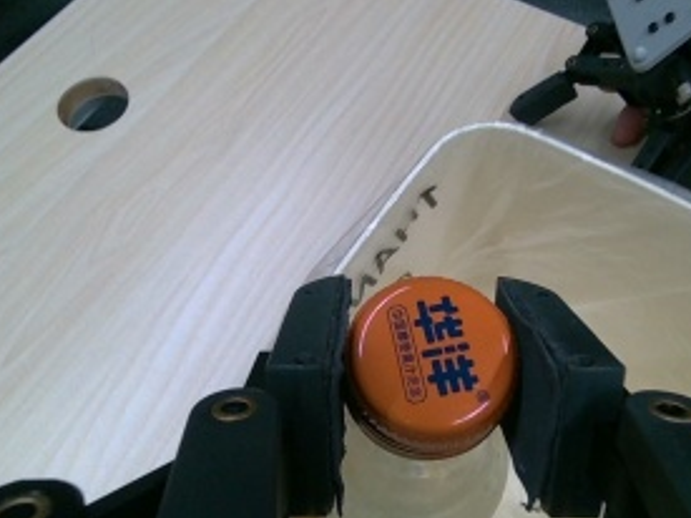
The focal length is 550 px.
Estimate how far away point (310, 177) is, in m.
0.36
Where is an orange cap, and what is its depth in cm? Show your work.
Location: (433, 350)
Edges: (350, 367), (513, 367)
Span in pixels = 513 − 350 = 163 px
Real span ≈ 2.6 cm
Distance = focal length × real span ÷ span in pixels = 550 × 2.6 ÷ 163 = 8.8 cm
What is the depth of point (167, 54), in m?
0.40
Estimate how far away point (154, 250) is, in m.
0.33
